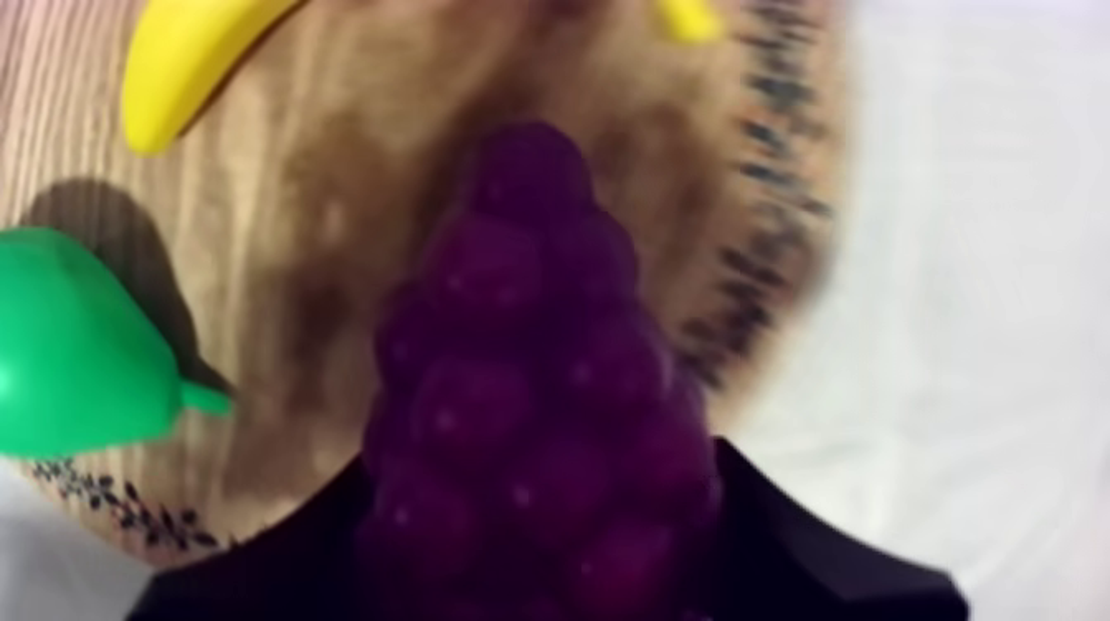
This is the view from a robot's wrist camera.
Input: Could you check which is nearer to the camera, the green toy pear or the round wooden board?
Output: The green toy pear
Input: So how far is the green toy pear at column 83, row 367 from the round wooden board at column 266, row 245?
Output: 61 mm
